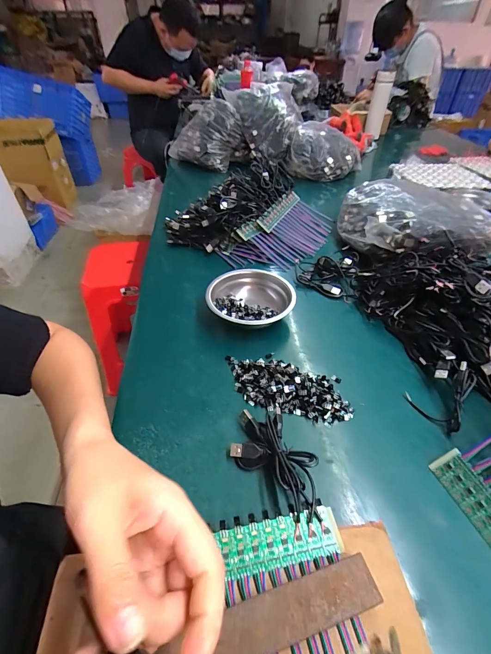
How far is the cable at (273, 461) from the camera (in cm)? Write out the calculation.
Endpoints: (240, 423), (319, 499)
Actual size ≈ 10.7 cm
Size in the image = √((319 − 240)² + (499 − 423)²) = 110 px
Focal length ≈ 310 px
Distance = focal length × actual size ÷ size in the image = 310 × 10.7 ÷ 110 = 30.2 cm
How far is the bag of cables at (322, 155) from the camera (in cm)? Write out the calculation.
Endpoints: (285, 159), (360, 159)
Actual size ≈ 22.3 cm
Size in the image = 360 − 285 = 75 px
Distance = focal length × actual size ÷ size in the image = 310 × 22.3 ÷ 75 = 92.2 cm
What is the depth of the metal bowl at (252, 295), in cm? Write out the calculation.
Endpoints: (208, 286), (293, 309)
Actual size ≈ 13.2 cm
Size in the image = √((293 − 208)² + (309 − 286)²) = 88 px
Distance = focal length × actual size ÷ size in the image = 310 × 13.2 ÷ 88 = 46.5 cm
